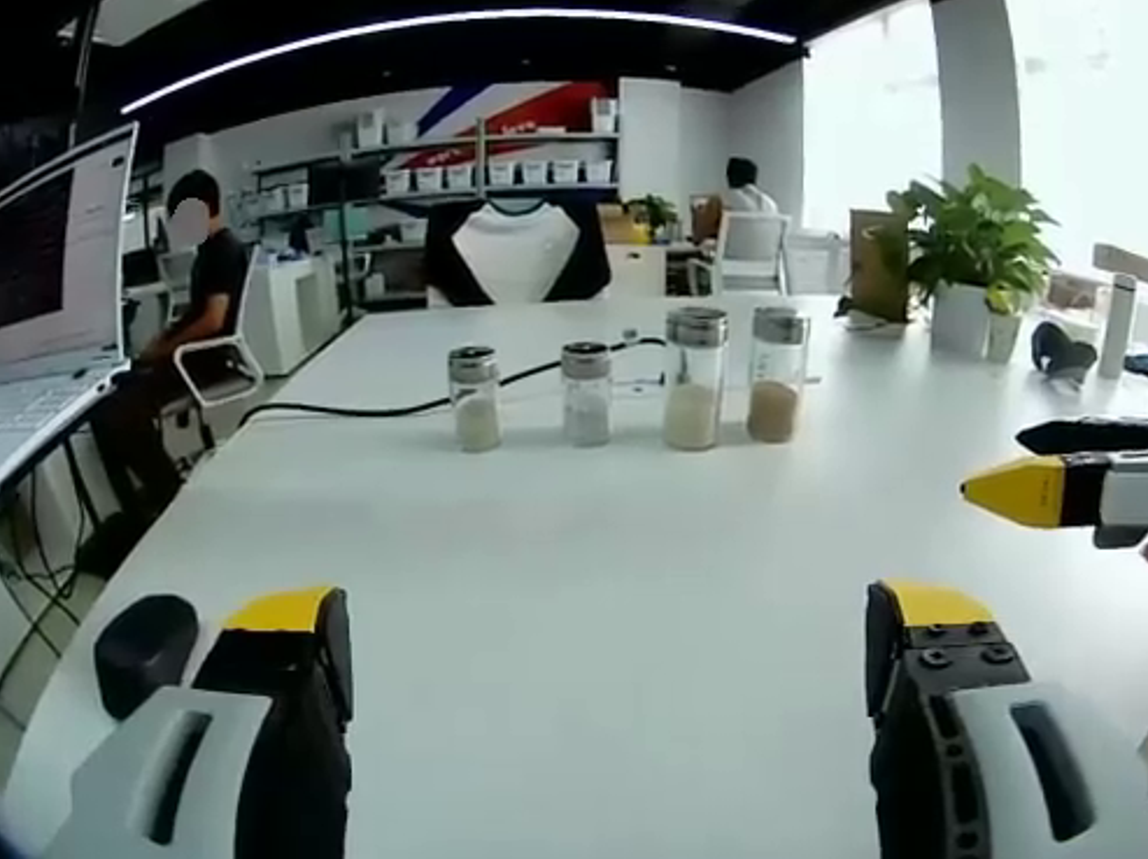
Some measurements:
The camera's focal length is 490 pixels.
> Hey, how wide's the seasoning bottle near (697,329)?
approx. 0.053 meters
